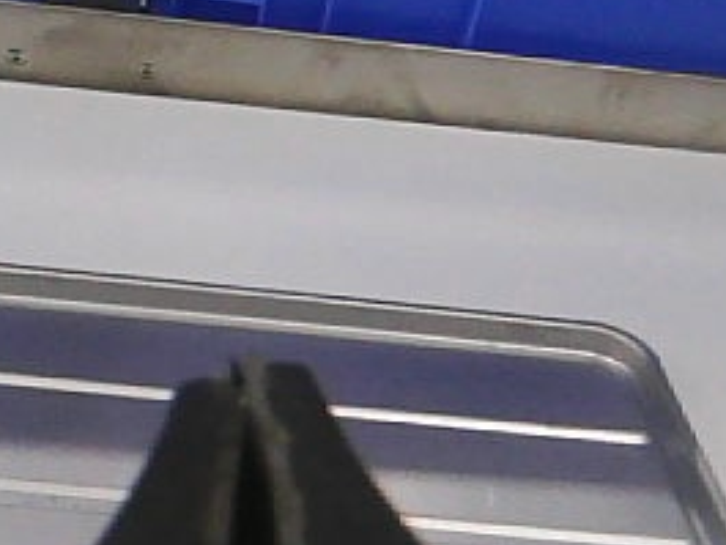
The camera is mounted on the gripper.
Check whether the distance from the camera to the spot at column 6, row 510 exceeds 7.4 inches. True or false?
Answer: True
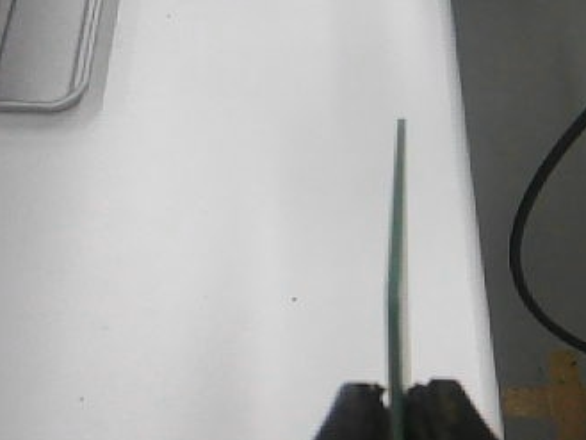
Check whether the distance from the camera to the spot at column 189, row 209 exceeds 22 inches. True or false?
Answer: False
